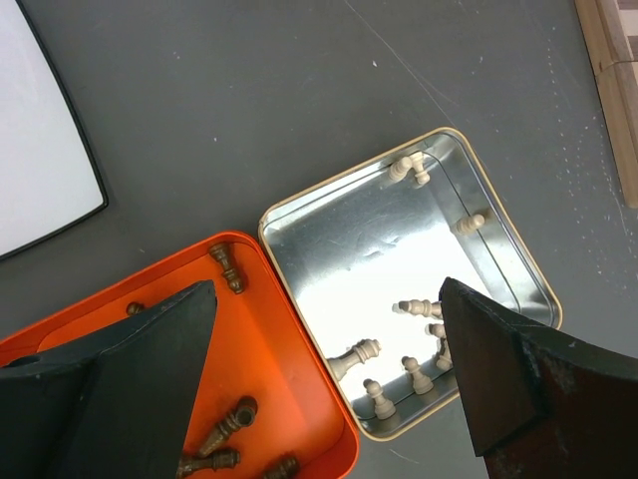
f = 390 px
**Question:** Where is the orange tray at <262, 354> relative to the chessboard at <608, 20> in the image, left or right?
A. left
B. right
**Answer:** A.

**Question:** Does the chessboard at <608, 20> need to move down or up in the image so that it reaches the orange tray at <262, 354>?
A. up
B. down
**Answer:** B.

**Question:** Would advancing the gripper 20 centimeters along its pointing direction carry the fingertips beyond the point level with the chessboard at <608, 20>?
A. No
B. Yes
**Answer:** A.

